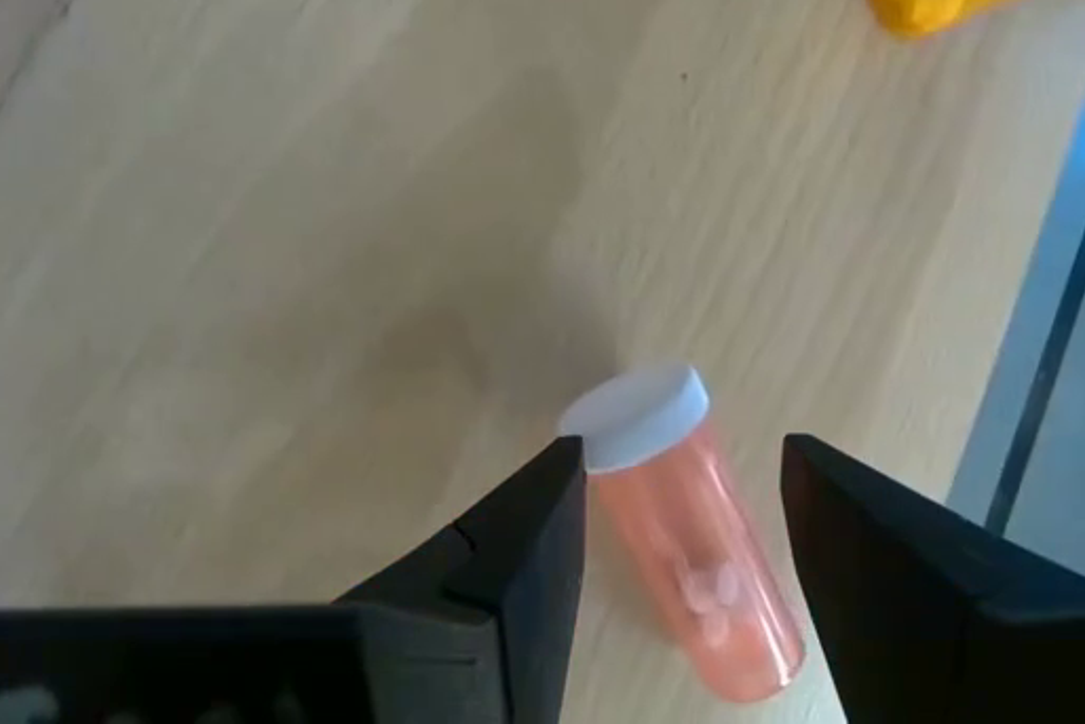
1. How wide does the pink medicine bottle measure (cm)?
2 centimetres.
